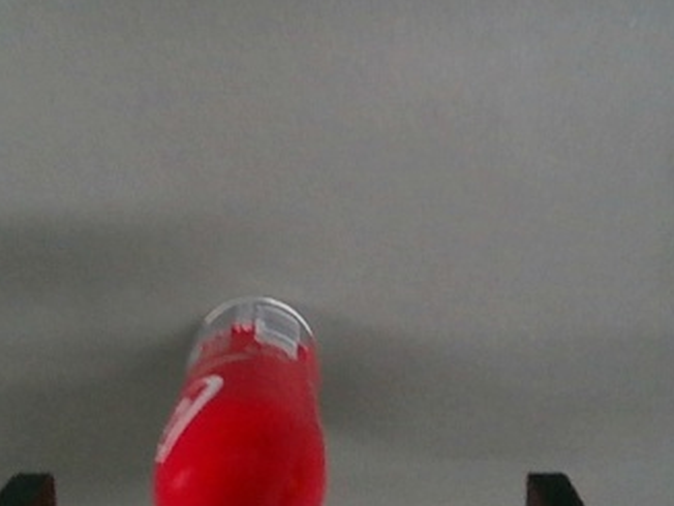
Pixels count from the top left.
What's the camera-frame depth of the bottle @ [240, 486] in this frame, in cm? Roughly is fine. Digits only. 20
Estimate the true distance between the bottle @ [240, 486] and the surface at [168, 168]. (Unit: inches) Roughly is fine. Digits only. 6
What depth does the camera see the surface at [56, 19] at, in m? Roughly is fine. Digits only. 0.30
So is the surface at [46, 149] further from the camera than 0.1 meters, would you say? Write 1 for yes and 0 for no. 1
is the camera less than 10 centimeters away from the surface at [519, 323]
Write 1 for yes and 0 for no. 0
